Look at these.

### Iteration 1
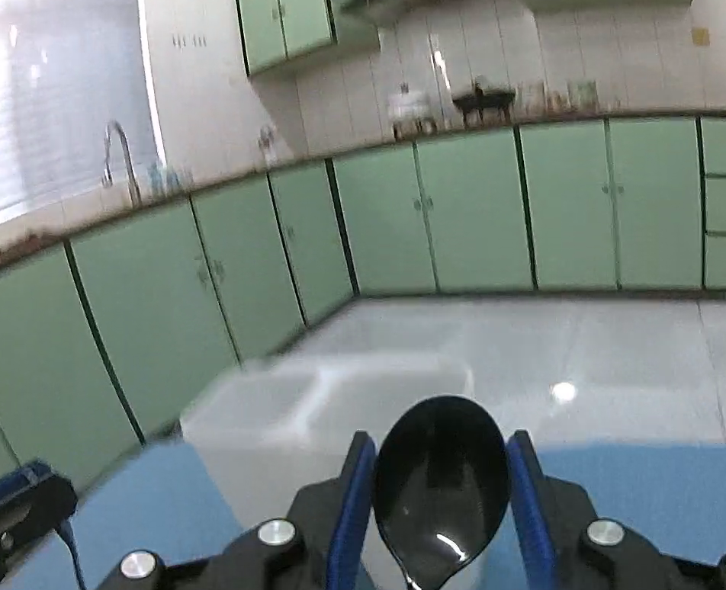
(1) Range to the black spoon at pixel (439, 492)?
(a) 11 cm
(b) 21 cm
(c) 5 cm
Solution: a
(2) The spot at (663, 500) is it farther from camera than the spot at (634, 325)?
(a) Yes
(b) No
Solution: b
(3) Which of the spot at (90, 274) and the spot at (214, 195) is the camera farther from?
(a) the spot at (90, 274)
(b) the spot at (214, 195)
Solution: b

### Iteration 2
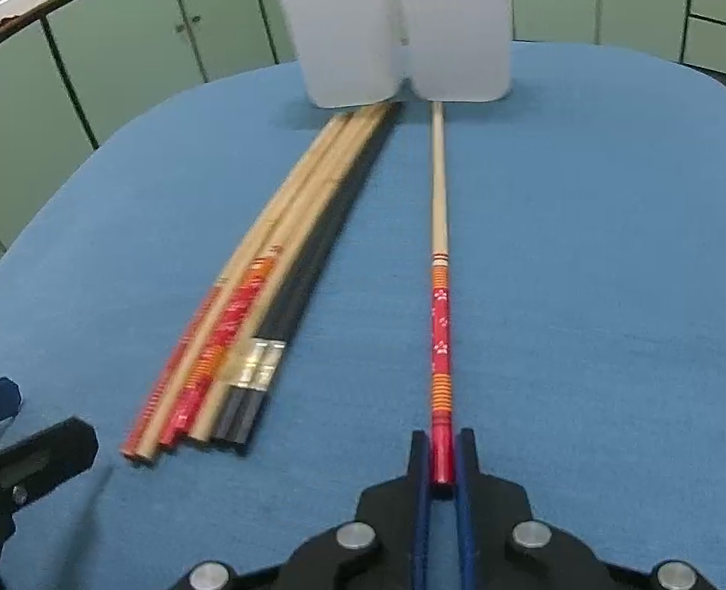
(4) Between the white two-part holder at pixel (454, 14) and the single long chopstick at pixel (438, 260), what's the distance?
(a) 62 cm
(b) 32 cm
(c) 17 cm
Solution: c
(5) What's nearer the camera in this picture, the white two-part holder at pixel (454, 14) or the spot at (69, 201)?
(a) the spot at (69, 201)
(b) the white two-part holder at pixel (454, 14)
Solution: b
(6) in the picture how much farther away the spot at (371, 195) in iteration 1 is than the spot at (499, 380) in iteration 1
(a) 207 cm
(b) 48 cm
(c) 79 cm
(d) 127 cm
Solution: c
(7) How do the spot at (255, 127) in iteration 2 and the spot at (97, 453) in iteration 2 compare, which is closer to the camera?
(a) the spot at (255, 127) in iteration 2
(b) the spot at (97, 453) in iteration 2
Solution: b
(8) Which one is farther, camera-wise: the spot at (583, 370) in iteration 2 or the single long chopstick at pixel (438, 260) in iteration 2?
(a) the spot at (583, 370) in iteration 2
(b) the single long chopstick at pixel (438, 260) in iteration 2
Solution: b
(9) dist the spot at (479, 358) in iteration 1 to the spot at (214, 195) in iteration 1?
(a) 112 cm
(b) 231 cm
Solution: a
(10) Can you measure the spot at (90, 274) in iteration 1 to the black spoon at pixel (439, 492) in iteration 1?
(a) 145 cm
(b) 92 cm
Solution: a
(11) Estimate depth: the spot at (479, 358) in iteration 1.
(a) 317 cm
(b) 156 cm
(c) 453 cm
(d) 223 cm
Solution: b
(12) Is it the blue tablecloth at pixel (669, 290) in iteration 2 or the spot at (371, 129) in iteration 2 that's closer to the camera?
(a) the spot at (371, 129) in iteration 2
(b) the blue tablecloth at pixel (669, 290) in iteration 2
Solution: b
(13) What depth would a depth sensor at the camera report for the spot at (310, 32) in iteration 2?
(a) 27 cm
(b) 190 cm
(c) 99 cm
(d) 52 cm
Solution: a
